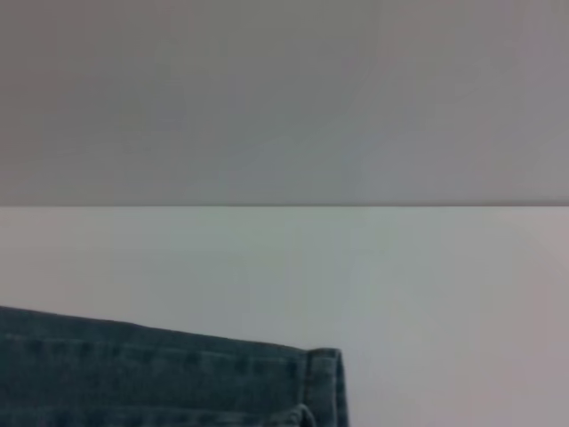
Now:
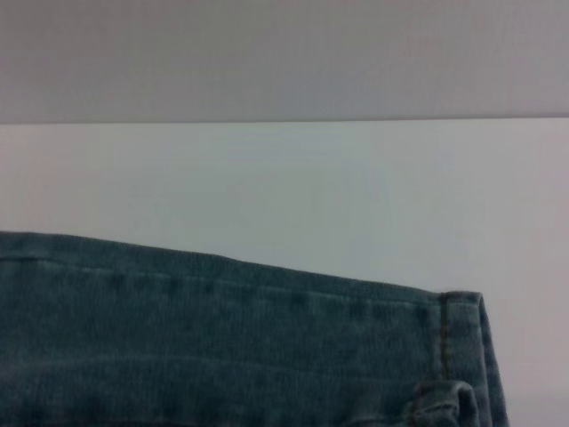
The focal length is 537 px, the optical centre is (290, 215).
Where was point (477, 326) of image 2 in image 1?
[333, 376]
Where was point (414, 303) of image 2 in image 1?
[287, 359]
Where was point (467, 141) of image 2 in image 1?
[346, 225]
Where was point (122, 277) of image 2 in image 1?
[41, 342]
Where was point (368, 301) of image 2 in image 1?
[250, 358]
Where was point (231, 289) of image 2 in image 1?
[136, 351]
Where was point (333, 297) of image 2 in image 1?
[222, 355]
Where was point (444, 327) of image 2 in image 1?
[307, 378]
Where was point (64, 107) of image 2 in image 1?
[1, 192]
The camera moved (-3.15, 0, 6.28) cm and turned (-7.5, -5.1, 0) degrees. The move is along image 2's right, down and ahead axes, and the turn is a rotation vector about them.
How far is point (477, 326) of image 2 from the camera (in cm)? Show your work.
Same point in image 1: (333, 376)
Lens distortion: small
Without the rotation = (333, 376) rotated by (7.5, 5.1, 0) degrees = (380, 303)
Disparity in x = 380 - 477 = -97 px
Pixels from centre = 380 - 290 = 90 px
Depth = (focal length * move right - pixels from centre * move ahead) / disparity = (537 * (-3.15) - 90 * 6.28) / (-97) = (-1691.55 - 565.2) / (-97) = -2256.75 / (-97) = 23.3 cm
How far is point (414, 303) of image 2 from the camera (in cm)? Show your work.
Same point in image 1: (287, 359)
Lens distortion: small
Without the rotation = (287, 359) rotated by (7.5, 5.1, 0) degrees = (334, 286)
Disparity in x = 334 - 414 = -80 px
Pixels from centre = 334 - 290 = 44 px
Depth = (focal length * move right - pixels from centre * move ahead) / disparity = (537 * (-3.15) - 44 * 6.28) / (-80) = (-1691.55 - 276.32) / (-80) = -1967.87 / (-80) = 24.6 cm
